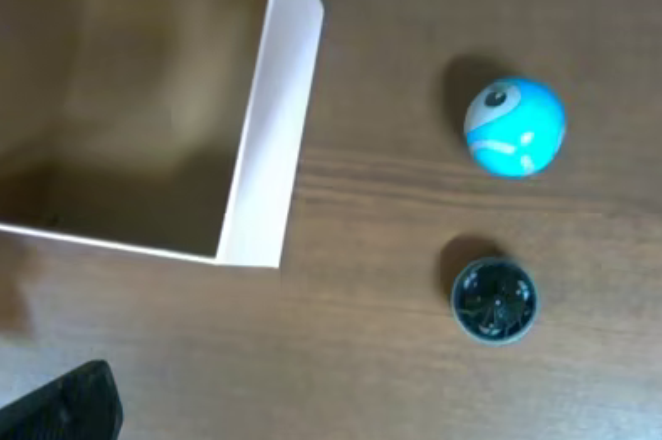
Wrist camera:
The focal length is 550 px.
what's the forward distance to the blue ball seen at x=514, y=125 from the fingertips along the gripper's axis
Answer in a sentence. I'd say 227 mm.
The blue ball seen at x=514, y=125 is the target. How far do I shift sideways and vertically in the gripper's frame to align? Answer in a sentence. It's 74 mm to the right and 23 mm down.
